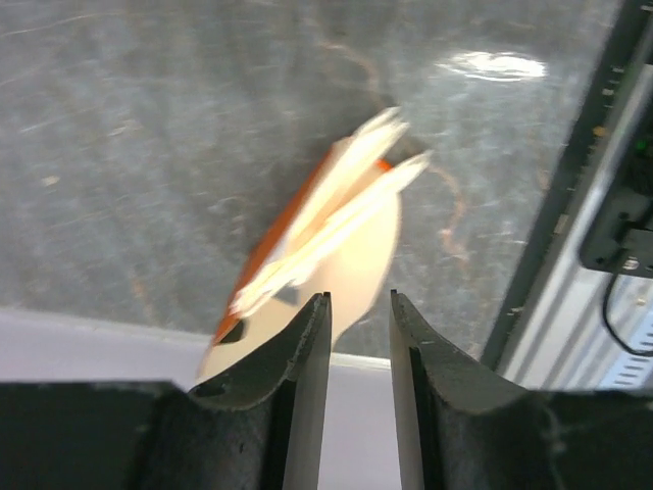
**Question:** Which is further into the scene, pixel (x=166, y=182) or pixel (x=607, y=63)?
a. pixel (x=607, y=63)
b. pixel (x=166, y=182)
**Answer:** b.

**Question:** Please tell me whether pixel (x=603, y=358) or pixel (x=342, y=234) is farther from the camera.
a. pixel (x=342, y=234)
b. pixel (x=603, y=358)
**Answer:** b.

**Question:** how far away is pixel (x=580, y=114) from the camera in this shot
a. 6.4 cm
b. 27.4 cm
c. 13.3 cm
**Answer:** b.

